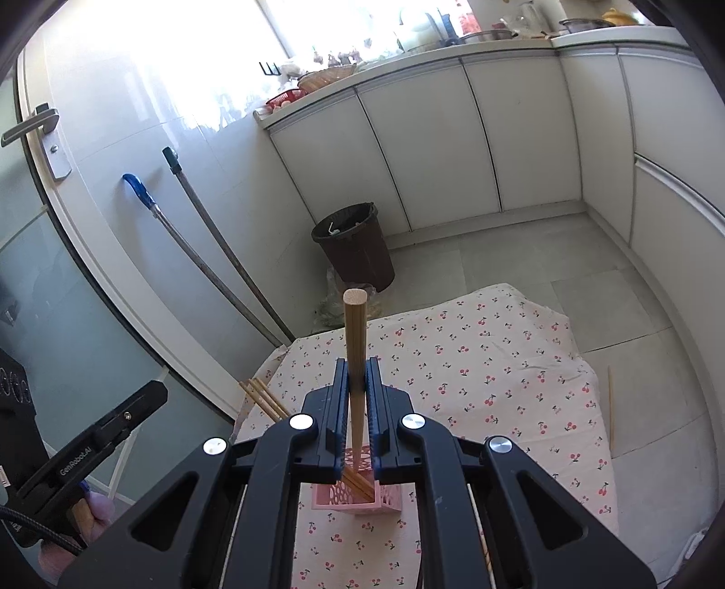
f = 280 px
Kindly provide the distance between the holder @ [354, 497] and the wooden chopstick @ [354, 344]. In mm, please. Roughly is fine. Answer: 299
Kindly provide the distance between point [412, 357] and point [417, 272]. In mm, please. Roughly is fine. Answer: 679
Kindly provide the distance between point [568, 407] and point [243, 335]. In mm, please. Roughly is fine. Answer: 762
Kindly provide the distance between point [343, 177] and point [309, 257]. In mm, please. Roughly is fine. Answer: 357
